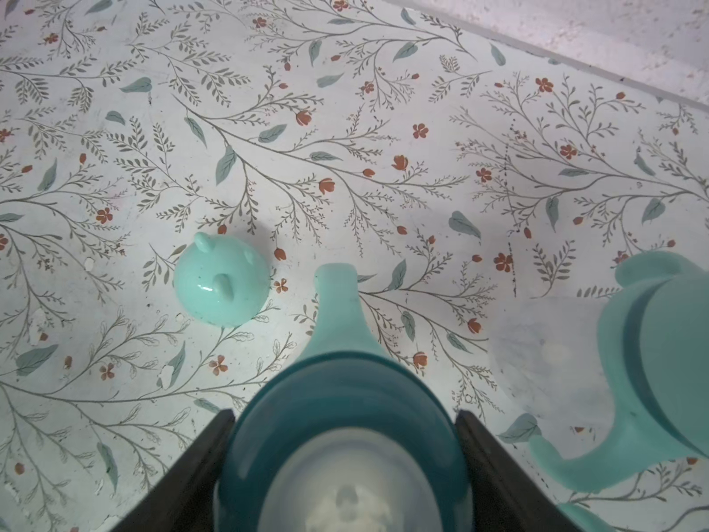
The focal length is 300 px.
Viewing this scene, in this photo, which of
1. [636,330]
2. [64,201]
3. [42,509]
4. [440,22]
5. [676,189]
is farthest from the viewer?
[440,22]

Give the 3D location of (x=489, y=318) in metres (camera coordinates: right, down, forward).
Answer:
(0.114, 0.041, 0.255)

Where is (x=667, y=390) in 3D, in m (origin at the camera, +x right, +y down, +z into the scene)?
(0.115, 0.043, 0.113)

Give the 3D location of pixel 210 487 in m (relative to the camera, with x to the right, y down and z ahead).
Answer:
(-0.038, 0.054, 0.078)

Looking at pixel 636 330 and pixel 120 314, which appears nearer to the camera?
pixel 636 330

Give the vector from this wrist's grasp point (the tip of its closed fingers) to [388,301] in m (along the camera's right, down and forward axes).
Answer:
(0.031, -0.021, 0.159)

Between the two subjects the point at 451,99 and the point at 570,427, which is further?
the point at 451,99

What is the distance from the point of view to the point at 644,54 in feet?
1.062

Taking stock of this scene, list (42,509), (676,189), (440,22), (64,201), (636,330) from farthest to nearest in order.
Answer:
(440,22) > (676,189) > (64,201) > (42,509) > (636,330)

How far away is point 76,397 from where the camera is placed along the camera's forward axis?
0.225m

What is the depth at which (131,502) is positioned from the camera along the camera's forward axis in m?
0.211

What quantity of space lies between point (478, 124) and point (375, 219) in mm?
146

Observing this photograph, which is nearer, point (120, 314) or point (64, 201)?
point (120, 314)

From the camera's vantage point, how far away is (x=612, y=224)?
282mm

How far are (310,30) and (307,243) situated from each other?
0.765 feet

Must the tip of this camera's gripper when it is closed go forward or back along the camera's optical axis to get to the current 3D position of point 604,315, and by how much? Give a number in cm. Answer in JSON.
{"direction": "forward", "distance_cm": 4.5}

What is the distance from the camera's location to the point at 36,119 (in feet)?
0.929

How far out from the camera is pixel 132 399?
0.745 ft

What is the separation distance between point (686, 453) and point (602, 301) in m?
0.171

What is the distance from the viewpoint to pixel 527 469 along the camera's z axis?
0.752 ft

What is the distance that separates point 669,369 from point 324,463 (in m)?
0.131

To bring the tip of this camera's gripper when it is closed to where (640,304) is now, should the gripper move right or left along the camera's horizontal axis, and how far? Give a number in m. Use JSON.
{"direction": "right", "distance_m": 0.122}

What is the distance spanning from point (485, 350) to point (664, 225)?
209 mm

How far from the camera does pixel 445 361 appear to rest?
245 mm

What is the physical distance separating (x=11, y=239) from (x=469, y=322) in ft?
1.325

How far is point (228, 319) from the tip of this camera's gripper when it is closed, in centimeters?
15.5

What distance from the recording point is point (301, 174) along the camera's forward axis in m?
0.281
